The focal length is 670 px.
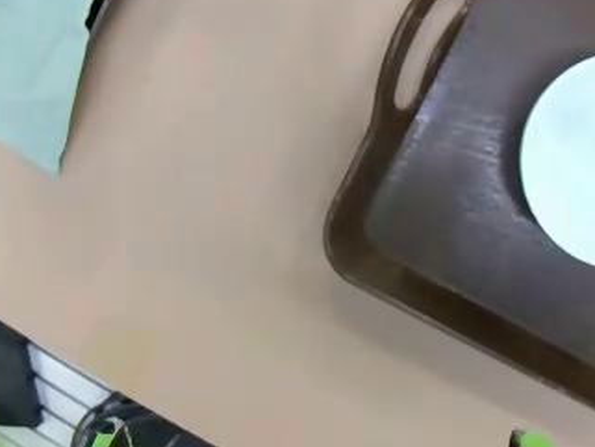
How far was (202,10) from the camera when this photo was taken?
391 millimetres

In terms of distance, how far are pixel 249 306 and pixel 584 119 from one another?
0.230 meters

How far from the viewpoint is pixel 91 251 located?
0.430m

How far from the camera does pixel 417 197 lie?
0.391 meters

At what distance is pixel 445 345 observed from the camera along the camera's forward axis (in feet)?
1.338

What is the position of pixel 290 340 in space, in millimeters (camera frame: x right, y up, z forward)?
(-5, -74, 422)

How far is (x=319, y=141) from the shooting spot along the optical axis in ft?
1.300

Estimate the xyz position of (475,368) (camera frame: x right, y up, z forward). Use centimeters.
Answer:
(11.2, -9.1, 40.8)

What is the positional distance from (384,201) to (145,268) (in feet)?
0.520

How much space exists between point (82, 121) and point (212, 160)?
0.091 m

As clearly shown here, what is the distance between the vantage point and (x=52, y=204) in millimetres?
428

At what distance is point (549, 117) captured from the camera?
0.321 metres

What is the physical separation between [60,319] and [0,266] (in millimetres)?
58

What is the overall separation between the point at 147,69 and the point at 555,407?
1.107 ft

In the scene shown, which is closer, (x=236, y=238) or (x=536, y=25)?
(x=536, y=25)

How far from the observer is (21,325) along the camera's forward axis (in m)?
0.448

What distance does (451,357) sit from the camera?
1.341 feet

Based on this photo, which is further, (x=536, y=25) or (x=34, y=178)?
(x=34, y=178)

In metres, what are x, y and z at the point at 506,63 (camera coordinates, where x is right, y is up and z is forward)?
(0.121, 0.093, 0.370)

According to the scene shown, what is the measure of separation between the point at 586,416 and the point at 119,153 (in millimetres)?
349
